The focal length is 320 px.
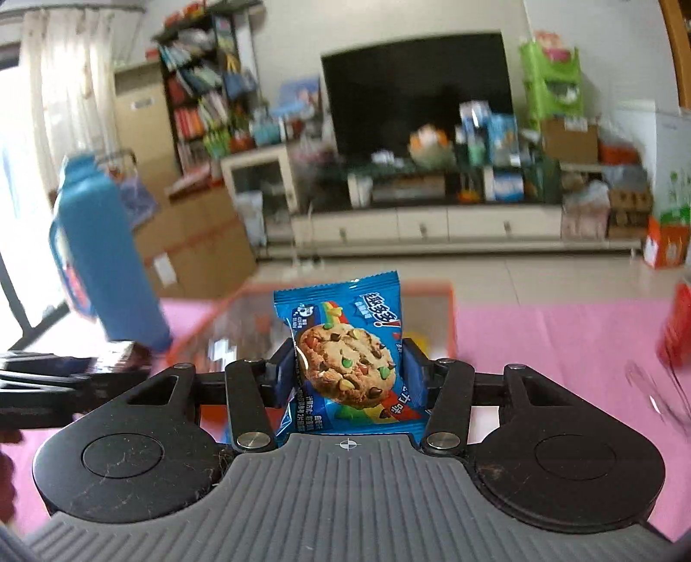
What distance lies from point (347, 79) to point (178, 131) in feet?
4.67

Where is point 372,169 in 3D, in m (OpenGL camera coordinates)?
(0.108, 0.521, -1.616)

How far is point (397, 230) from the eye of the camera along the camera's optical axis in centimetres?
157.9

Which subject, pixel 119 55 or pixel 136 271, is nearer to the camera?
pixel 136 271

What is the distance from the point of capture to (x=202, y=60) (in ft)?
5.80

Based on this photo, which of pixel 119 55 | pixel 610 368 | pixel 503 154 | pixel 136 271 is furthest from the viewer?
pixel 119 55

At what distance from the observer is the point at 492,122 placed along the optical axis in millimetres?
1343

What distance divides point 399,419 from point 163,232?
1566 mm

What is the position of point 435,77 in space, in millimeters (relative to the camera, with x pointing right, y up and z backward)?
(445, 1028, -1456)

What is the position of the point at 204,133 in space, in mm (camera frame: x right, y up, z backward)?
(-1079, 993, -2021)

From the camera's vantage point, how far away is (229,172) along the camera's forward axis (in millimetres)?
1838

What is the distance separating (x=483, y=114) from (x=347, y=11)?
4.016ft

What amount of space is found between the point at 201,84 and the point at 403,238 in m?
1.79

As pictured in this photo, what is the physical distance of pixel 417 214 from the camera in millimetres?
1516

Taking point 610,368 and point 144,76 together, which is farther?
point 144,76

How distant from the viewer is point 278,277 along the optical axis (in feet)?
5.49

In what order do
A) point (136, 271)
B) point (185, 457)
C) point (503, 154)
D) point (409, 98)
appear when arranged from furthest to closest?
point (409, 98) > point (503, 154) > point (136, 271) > point (185, 457)

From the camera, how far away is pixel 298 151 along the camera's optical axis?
171.3 cm

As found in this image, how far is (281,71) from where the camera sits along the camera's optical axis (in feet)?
6.48

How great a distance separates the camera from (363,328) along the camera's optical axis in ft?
0.42

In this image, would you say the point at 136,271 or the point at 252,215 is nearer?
the point at 136,271

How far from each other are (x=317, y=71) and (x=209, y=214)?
4.102ft

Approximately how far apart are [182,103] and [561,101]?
2.54 m
